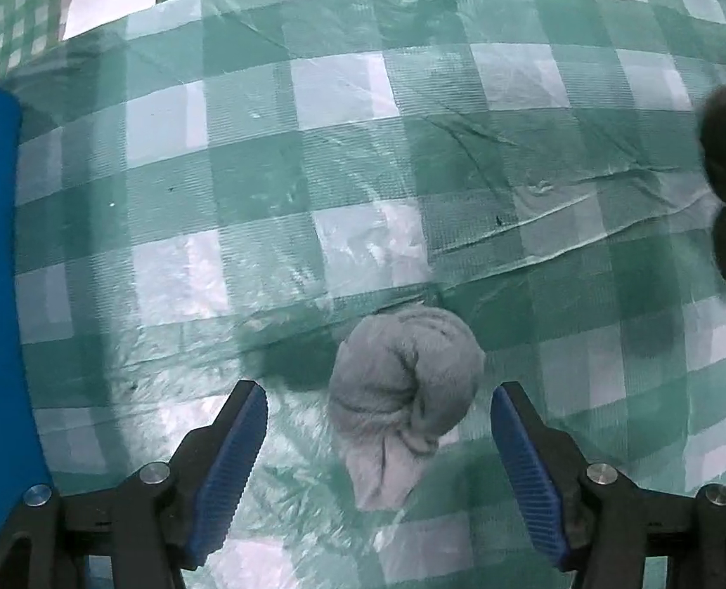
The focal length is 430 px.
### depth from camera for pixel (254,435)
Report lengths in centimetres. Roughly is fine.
11 centimetres.

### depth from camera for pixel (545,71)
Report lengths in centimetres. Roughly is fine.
14 centimetres.

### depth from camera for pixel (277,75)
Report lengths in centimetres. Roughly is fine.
14 centimetres.

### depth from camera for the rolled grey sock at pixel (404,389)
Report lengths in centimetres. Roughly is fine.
11 centimetres.

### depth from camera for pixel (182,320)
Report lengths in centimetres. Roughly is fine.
14 centimetres.

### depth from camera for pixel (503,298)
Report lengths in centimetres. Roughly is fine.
14 centimetres.

